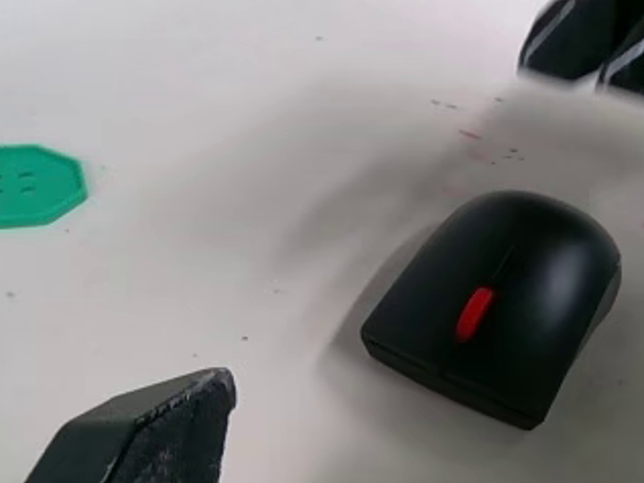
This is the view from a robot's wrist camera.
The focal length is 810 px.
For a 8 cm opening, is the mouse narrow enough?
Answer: Yes
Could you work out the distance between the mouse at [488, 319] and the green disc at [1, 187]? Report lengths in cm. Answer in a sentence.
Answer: The distance separating the mouse at [488, 319] and the green disc at [1, 187] is roughly 16.6 cm.
